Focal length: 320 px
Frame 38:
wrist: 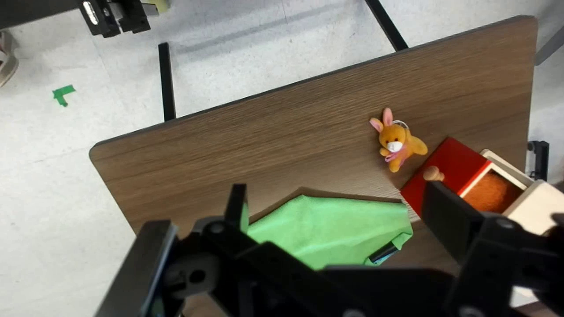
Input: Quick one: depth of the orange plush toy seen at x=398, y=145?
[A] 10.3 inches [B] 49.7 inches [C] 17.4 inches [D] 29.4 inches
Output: [C] 17.4 inches
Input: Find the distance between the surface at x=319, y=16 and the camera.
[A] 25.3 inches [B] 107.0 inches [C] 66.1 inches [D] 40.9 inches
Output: [D] 40.9 inches
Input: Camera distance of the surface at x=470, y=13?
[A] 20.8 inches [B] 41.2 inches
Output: [B] 41.2 inches
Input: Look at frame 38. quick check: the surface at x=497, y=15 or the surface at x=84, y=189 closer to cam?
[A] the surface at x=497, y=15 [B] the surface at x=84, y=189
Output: [A] the surface at x=497, y=15
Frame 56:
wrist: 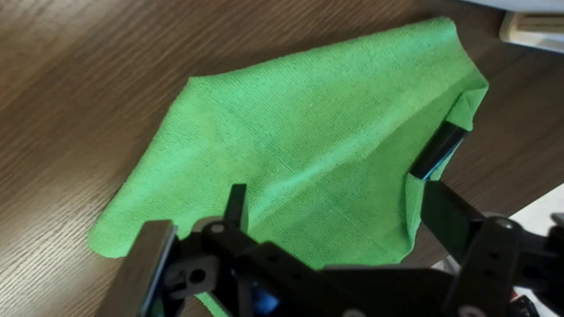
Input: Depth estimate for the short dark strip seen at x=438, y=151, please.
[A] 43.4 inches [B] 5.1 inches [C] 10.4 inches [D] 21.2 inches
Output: [C] 10.4 inches
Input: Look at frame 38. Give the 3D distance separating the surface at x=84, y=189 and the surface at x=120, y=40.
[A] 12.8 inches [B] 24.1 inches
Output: [B] 24.1 inches
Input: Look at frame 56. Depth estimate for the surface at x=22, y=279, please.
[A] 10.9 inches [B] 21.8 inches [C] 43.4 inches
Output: [A] 10.9 inches
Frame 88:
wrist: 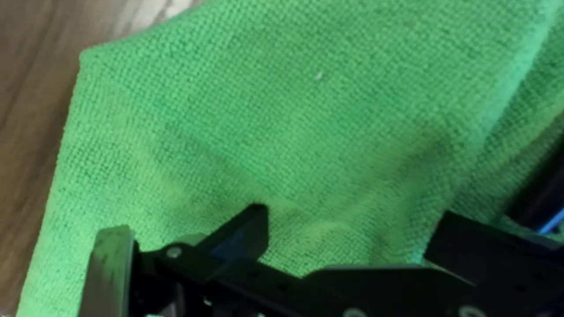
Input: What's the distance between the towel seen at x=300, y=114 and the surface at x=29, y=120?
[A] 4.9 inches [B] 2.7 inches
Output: [A] 4.9 inches
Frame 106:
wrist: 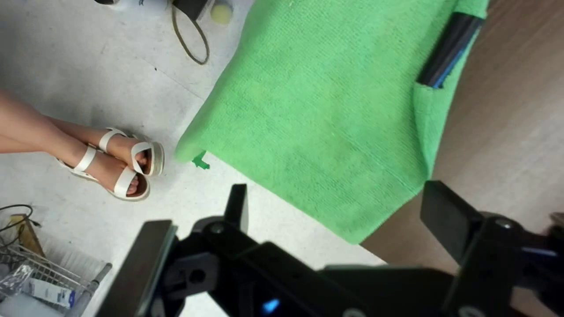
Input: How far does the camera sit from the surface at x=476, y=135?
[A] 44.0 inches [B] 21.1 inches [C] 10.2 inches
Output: [C] 10.2 inches
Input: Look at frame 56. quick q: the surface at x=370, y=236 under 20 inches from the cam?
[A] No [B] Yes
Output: [B] Yes
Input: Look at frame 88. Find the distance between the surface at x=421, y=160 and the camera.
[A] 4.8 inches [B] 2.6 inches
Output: [A] 4.8 inches
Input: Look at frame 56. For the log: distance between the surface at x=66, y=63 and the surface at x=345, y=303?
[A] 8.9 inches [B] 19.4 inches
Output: [A] 8.9 inches
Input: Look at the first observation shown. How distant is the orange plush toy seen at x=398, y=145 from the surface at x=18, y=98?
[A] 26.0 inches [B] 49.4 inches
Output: [B] 49.4 inches
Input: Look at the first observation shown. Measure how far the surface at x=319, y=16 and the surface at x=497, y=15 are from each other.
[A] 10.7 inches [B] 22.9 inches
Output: [B] 22.9 inches
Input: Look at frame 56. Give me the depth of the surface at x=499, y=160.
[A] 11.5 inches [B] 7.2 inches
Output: [A] 11.5 inches
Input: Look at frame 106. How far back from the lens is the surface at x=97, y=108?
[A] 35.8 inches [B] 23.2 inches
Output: [A] 35.8 inches
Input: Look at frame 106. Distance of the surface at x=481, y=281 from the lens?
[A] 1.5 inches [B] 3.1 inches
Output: [B] 3.1 inches
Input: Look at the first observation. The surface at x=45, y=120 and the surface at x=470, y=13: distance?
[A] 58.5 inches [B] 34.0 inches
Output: [A] 58.5 inches
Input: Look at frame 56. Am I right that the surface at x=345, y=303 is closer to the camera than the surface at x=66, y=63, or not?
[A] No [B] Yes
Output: [B] Yes
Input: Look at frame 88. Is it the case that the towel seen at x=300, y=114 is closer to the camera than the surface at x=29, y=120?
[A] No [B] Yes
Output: [B] Yes
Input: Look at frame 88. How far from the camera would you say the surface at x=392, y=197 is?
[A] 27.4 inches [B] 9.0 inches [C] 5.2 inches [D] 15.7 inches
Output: [C] 5.2 inches
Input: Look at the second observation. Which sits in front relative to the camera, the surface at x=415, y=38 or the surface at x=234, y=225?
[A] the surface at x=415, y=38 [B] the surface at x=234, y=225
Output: [B] the surface at x=234, y=225
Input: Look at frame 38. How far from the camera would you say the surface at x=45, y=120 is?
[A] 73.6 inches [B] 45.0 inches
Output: [B] 45.0 inches
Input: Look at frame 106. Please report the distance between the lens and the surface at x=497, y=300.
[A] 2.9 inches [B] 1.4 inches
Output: [A] 2.9 inches
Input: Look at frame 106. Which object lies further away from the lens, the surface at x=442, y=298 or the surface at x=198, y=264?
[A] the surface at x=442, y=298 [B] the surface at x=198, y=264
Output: [B] the surface at x=198, y=264
